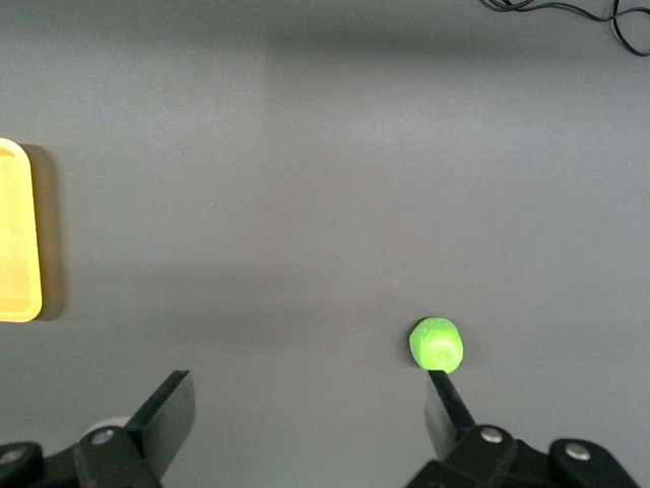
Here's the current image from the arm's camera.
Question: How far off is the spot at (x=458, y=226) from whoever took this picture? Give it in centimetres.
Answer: 56.4cm.

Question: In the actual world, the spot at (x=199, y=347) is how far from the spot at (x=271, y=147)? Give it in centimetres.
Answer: 32.3cm.

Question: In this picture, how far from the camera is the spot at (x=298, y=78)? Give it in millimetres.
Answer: 532mm.

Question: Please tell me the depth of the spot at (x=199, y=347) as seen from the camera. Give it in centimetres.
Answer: 60.9cm.

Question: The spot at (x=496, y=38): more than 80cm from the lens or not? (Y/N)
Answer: N.

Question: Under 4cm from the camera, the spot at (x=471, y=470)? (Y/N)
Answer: N.

